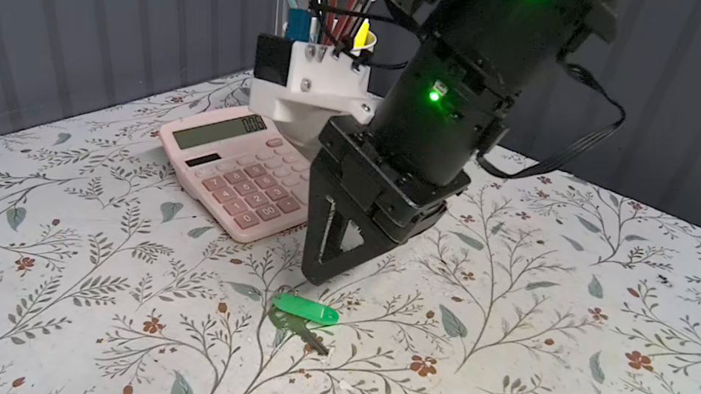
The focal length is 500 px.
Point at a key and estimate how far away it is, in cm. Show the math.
Position in the image: (287, 321)
Edge pixels: (271, 311), (324, 345)
Apparent span = √((324 − 271)² + (345 − 311)²) = 63 px
True span ≈ 4.5 cm
Depth = focal length × true span ÷ apparent span = 500 × 4.5 ÷ 63 = 35.7 cm
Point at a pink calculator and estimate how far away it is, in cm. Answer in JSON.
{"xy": [237, 164], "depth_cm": 46.1}
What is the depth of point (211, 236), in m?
0.412
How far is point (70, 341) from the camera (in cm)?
31.3
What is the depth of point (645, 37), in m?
0.528
